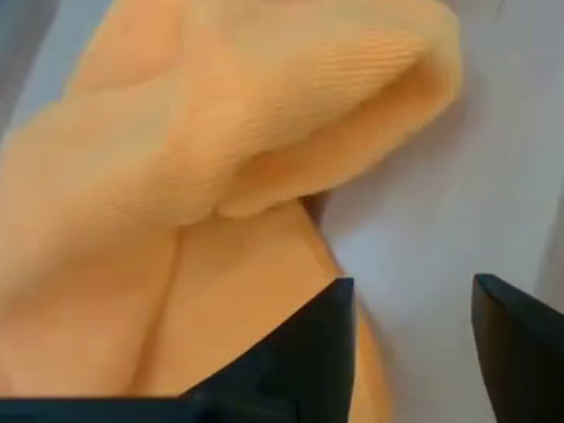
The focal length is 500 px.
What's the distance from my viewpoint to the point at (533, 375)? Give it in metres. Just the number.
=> 0.070
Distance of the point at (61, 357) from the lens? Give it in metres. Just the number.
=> 0.201
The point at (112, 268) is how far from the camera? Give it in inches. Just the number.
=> 7.8
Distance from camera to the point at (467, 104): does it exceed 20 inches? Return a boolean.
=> False
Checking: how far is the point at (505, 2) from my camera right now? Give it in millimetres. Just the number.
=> 194
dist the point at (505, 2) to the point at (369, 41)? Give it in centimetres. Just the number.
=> 8.7
